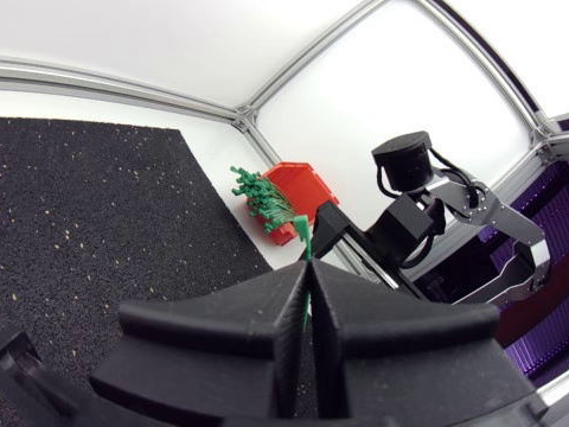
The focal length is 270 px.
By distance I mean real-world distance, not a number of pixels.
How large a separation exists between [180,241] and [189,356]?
0.354 m

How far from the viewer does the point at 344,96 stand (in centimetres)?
76.9

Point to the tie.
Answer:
(302,225)

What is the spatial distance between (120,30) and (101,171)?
270 mm

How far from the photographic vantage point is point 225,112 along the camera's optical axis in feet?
2.520

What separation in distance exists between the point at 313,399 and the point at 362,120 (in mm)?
737

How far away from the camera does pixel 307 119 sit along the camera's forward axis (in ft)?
2.707

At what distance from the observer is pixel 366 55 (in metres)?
0.715

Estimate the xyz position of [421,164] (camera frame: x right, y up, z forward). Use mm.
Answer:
(152, 53, 268)

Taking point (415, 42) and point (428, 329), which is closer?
point (428, 329)

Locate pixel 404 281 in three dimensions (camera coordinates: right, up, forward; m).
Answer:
(0.121, -0.072, 0.250)

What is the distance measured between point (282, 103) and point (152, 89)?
46.2cm

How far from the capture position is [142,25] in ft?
1.179

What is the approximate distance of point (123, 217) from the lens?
1.012 feet

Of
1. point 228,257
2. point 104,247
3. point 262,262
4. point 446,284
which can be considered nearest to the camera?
point 104,247

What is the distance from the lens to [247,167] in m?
0.729

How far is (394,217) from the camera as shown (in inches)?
8.90

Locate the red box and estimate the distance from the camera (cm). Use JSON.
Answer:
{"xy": [299, 189], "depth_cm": 72.4}

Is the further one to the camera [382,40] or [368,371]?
[382,40]
